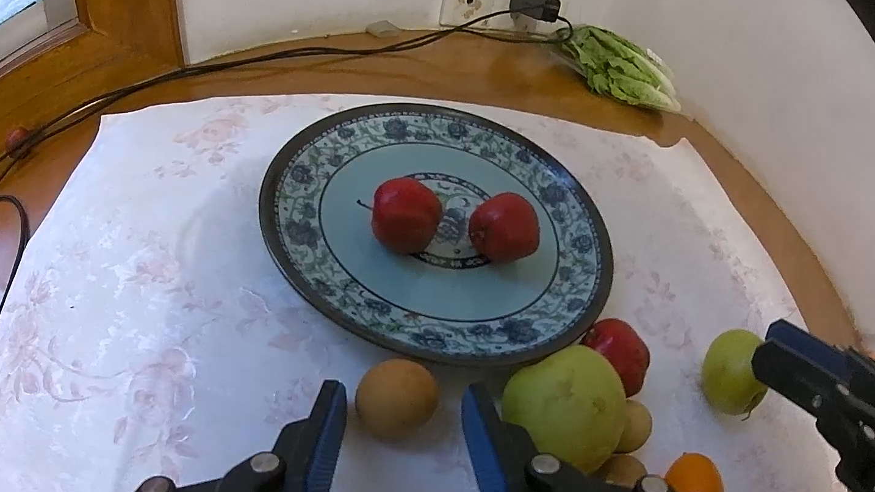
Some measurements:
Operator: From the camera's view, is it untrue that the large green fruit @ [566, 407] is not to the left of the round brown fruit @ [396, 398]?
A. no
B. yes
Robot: A.
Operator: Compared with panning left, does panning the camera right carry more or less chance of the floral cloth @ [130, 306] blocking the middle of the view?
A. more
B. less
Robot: B.
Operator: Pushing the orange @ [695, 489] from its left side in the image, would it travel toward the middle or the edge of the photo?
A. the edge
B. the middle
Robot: A.
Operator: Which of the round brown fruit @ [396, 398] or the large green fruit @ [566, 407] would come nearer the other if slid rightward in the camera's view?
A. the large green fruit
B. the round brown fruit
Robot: B.
